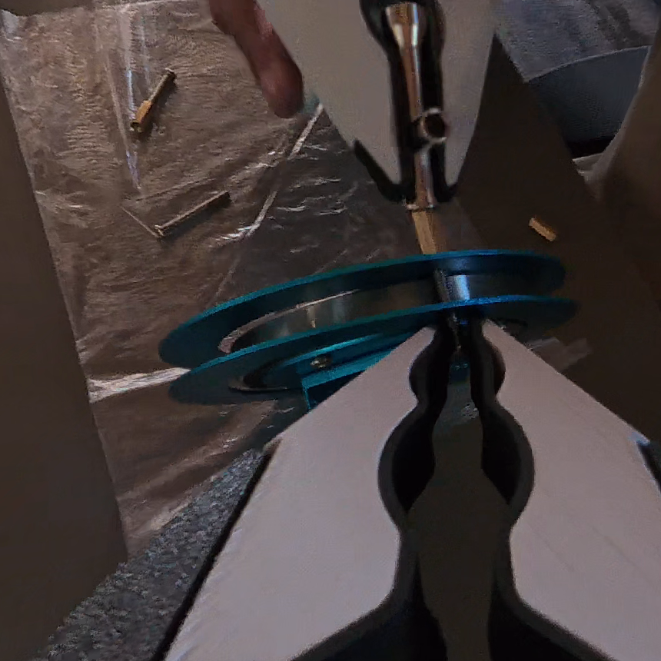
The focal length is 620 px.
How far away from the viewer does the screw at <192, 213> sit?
About 0.292 metres.

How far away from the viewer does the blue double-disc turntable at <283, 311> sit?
About 0.140 metres.

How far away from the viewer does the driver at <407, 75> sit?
About 0.148 metres.

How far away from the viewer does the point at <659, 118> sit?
About 0.316 metres.

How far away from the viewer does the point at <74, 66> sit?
About 0.345 metres.

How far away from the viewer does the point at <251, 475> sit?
About 0.092 metres.

